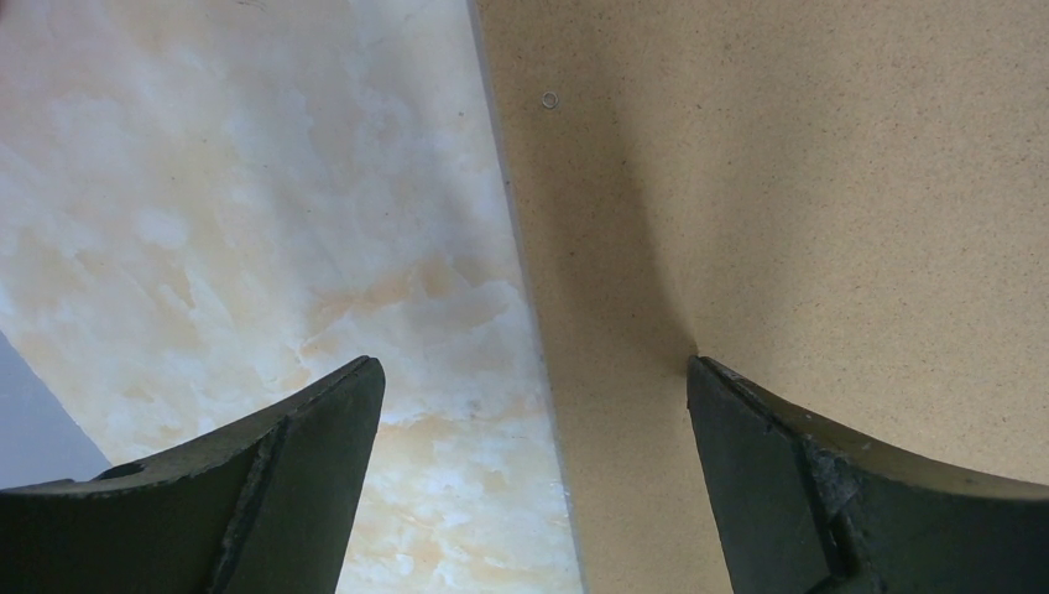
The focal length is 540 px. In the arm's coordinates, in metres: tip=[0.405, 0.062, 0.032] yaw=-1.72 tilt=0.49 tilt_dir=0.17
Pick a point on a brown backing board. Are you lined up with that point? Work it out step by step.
Brown backing board: pixel (777, 173)
Where the gripper would land: (539, 348)
Gap right in the picture ≈ 0.057 m
Gap up in the picture ≈ 0.054 m
Picture right, in the arm's axes = (cos(yaw), sin(yaw)) = (cos(-1.72), sin(-1.72)) = (-0.149, -0.989)
Picture up, in the arm's axes = (-sin(yaw), cos(yaw)) = (0.989, -0.149)
Move = gap right × picture right + gap up × picture up = 0.057 × (-0.149, -0.989) + 0.054 × (0.989, -0.149) = (0.045, -0.064) m
Goal = tip + move = (0.405, 0.062) + (0.045, -0.064) = (0.450, -0.002) m
Length of the move = √(0.045² + (-0.064)²) = 0.078 m
Lined up (within 0.02 m)? 0.078 ≥ 0.02, so no
